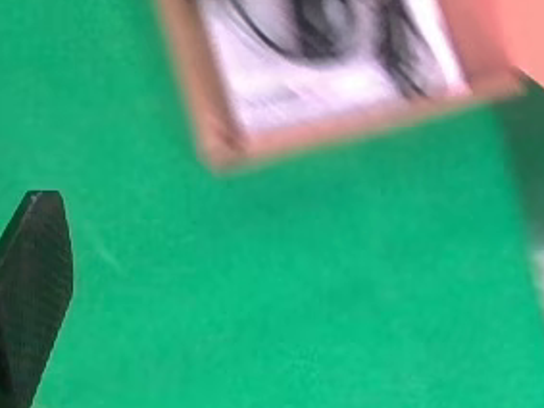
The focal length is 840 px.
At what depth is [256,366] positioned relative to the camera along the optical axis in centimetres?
44.8

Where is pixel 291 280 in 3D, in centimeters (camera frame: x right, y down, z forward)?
(1.1, 4.1, 46.2)

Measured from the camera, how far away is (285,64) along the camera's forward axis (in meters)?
0.470

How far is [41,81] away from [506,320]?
301 mm

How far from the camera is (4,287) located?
0.120m

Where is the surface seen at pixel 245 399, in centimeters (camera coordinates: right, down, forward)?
(-1.4, 10.2, 44.3)

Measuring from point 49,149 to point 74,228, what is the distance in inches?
1.66

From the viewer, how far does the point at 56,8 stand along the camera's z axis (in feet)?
1.434

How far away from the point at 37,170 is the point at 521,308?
0.295 meters

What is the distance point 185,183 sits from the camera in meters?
0.449

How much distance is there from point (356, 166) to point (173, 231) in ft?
0.377

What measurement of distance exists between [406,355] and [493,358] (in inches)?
2.28

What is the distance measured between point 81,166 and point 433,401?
23.6cm

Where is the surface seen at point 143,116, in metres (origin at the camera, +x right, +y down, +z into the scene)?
(-0.068, -0.047, 0.446)

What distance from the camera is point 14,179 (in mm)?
418

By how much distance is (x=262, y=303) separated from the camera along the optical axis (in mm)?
454

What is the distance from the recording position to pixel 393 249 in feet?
1.594

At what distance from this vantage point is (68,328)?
0.417 metres
